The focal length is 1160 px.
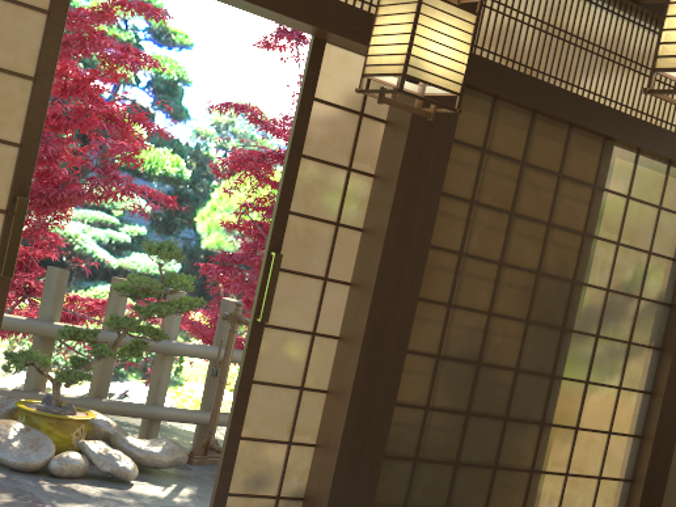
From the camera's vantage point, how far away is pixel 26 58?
4.43 meters

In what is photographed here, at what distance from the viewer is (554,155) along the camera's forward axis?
5712 mm

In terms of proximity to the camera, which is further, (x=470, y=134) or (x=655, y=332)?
(x=655, y=332)

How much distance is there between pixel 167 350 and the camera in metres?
7.57

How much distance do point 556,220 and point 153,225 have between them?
6213 millimetres

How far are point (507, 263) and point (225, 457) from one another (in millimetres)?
1653

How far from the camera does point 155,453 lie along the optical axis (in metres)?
6.69

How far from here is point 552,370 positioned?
586 cm

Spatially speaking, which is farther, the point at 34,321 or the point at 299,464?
the point at 34,321

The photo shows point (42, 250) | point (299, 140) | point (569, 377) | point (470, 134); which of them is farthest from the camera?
point (42, 250)

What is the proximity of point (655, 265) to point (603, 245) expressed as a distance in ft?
1.40

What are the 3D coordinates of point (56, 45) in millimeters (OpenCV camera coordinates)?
(-1030, -766, 4471)

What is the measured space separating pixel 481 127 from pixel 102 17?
2.68 meters

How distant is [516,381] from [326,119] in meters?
1.66

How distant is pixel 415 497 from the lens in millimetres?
5479

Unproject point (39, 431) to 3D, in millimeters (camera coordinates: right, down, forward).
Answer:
(-1593, 962, 6399)

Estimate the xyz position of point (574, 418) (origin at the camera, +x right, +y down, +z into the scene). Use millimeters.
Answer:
(1240, 866, 5988)

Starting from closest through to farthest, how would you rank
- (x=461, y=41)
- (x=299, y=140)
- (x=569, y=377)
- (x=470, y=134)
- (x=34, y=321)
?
(x=461, y=41)
(x=299, y=140)
(x=470, y=134)
(x=569, y=377)
(x=34, y=321)

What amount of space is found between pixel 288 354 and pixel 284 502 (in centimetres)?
68

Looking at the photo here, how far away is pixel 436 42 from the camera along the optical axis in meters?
3.37

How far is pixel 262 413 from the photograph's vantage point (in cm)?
511

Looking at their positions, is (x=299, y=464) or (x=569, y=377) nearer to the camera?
(x=299, y=464)

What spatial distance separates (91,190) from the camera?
7.50 meters
